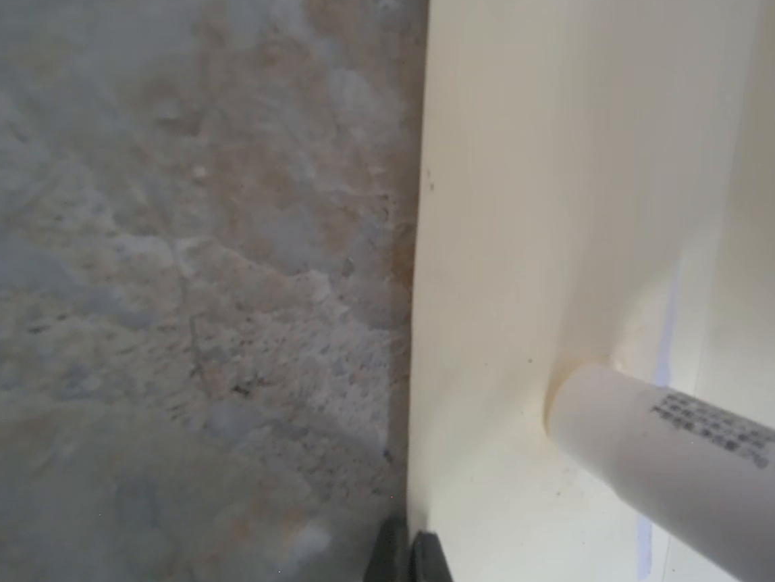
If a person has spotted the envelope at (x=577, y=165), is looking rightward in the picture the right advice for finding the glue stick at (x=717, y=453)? yes
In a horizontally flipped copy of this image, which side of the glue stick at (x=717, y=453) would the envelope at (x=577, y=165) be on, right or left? right
